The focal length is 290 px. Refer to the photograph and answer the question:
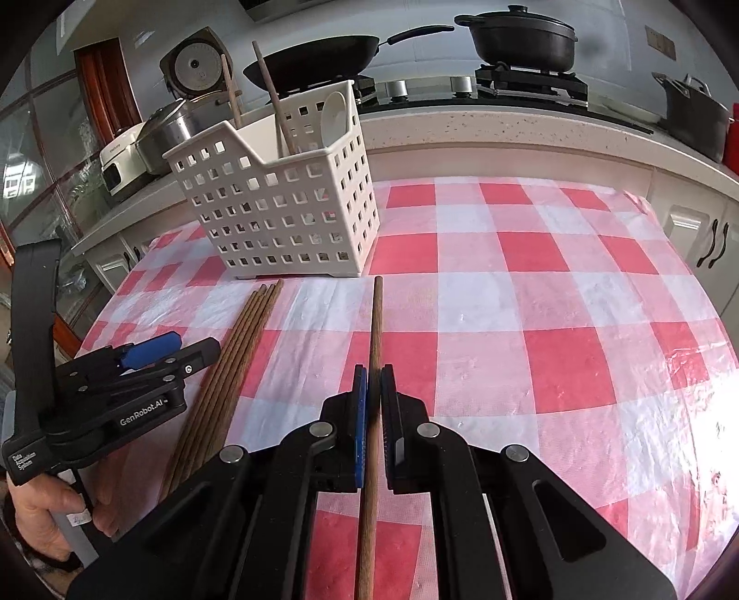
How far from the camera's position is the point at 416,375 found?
161 mm

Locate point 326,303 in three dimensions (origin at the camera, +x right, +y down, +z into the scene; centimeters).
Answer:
(-3.5, -0.1, 21.9)

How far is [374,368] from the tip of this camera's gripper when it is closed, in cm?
0.8

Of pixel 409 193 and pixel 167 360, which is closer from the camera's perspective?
pixel 167 360

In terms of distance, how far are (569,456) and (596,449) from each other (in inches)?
0.71

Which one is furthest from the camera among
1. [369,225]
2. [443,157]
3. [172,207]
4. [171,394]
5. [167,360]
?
[172,207]

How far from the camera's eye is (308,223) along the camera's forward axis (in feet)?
0.66

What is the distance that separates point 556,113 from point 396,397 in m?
0.41

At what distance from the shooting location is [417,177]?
35.2 cm

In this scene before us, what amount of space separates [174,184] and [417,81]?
0.72m

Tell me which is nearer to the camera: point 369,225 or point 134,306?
point 369,225

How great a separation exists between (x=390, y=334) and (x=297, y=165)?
12.7 centimetres

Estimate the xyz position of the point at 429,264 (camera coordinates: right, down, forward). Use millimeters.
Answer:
(48, -33, 228)

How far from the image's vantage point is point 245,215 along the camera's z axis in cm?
20.5

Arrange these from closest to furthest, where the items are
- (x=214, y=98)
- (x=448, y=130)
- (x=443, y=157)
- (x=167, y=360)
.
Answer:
(x=167, y=360)
(x=448, y=130)
(x=443, y=157)
(x=214, y=98)

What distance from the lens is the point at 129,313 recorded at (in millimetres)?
289

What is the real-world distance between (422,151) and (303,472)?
358 millimetres

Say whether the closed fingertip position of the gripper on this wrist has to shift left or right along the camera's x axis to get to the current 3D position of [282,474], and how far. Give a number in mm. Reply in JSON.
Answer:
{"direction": "left", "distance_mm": 23}

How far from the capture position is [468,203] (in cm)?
28.8

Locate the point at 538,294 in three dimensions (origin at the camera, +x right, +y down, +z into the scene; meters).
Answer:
(0.122, -0.008, 0.182)

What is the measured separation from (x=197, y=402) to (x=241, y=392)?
0.04m

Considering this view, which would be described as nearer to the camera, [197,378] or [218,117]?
[197,378]

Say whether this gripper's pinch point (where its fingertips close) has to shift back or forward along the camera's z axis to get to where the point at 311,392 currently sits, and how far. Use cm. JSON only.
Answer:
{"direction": "forward", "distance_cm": 3.7}

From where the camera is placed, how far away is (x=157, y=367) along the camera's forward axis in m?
0.13

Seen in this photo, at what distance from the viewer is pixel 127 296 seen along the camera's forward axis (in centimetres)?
32.7

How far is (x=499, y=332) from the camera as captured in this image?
16.9cm

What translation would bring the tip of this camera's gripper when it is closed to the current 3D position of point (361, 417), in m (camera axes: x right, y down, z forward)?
(-0.004, -0.001, -0.043)
